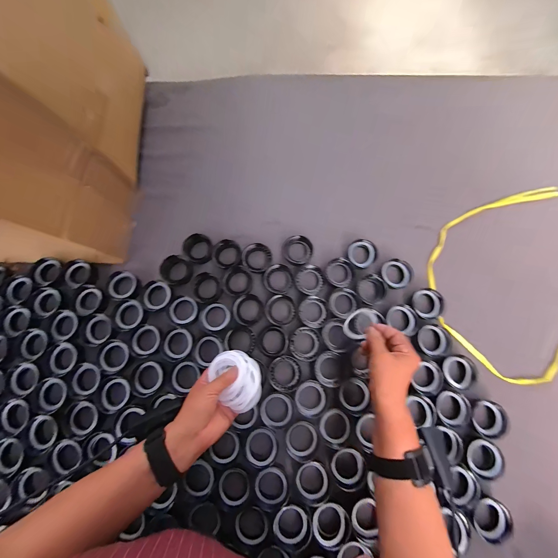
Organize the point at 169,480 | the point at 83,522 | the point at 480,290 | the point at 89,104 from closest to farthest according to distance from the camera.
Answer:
the point at 83,522, the point at 169,480, the point at 89,104, the point at 480,290

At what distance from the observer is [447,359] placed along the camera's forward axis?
1.672 ft

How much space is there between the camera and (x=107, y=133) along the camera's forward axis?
18.82 inches

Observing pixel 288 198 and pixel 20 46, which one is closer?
pixel 20 46

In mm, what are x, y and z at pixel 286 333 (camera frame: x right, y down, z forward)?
(16, 117, 517)

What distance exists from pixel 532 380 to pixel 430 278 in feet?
0.957

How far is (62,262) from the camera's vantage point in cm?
57.0

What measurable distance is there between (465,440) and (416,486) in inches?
10.51

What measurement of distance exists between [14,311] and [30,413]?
225 millimetres

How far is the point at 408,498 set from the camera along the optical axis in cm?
29.6

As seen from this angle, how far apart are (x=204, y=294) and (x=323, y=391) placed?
0.333 meters

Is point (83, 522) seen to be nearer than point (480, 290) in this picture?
Yes

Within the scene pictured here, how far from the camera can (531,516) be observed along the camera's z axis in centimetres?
49.2

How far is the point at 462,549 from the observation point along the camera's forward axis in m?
0.426

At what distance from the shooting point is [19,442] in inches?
18.91

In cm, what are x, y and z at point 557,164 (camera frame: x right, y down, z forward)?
(135.7, -55.9, 117.0)

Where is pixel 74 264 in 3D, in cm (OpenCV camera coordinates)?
(-48.1, -3.5, 56.6)

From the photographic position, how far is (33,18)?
354 millimetres

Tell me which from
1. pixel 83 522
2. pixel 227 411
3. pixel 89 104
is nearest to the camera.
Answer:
pixel 83 522

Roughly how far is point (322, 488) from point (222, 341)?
334mm

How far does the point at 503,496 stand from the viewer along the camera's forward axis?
52.5cm

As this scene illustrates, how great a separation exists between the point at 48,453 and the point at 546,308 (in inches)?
44.63

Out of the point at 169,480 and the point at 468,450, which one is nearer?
the point at 169,480
